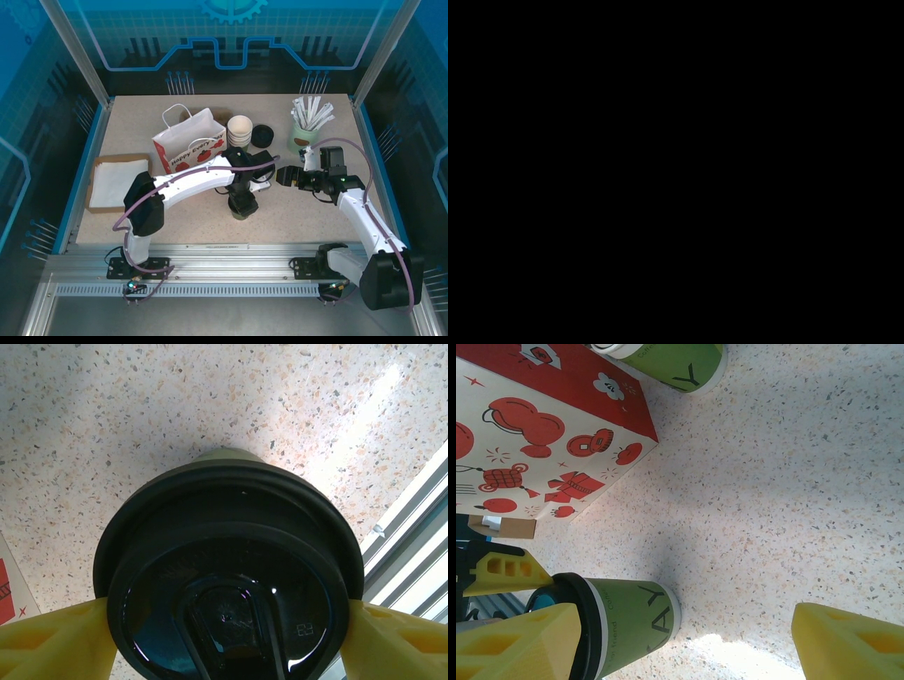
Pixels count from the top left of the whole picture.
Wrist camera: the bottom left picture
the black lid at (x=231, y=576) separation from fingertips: 2.2 centimeters
